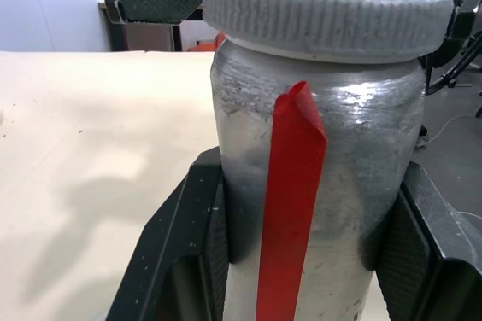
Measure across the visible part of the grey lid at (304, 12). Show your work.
Actual size ≈ 4.6 cm
Opposite edges: (204, 2), (446, 28)
Size in the image = √((446 - 204)² + (28 - 2)²) = 243 px
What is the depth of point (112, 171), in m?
0.35
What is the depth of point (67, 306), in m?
0.23
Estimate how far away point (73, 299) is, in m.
0.23
